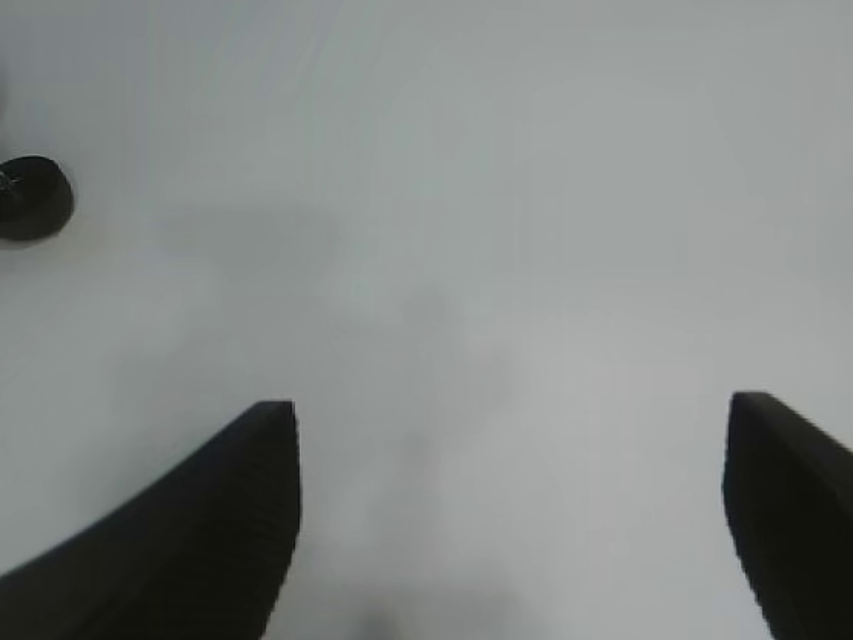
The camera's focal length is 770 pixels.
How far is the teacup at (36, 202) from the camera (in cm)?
44.0
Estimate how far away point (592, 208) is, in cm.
44.5
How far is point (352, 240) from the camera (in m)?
0.427
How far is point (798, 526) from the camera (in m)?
0.095
